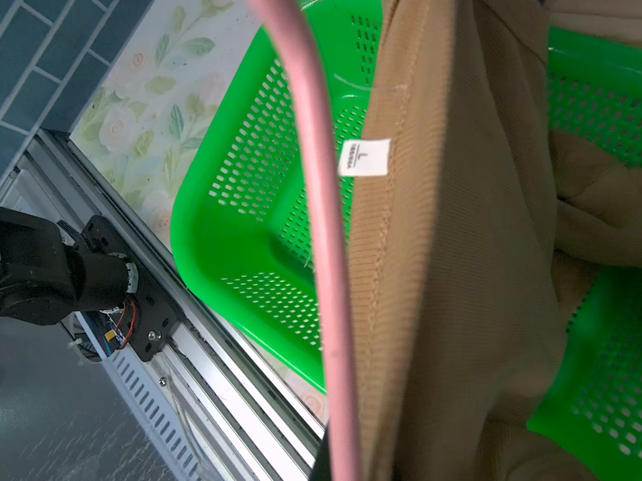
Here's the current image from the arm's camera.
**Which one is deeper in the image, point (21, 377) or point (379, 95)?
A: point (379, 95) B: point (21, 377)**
B

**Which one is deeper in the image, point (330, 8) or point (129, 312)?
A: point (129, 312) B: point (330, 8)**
A

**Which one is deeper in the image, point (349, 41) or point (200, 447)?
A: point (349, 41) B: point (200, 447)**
B

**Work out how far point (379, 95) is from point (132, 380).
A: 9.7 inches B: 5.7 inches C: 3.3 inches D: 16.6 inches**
D

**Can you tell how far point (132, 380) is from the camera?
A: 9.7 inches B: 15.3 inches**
B

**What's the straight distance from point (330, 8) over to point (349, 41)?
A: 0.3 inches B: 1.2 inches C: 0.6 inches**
B

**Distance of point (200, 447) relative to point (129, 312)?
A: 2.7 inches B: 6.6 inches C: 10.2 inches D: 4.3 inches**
B

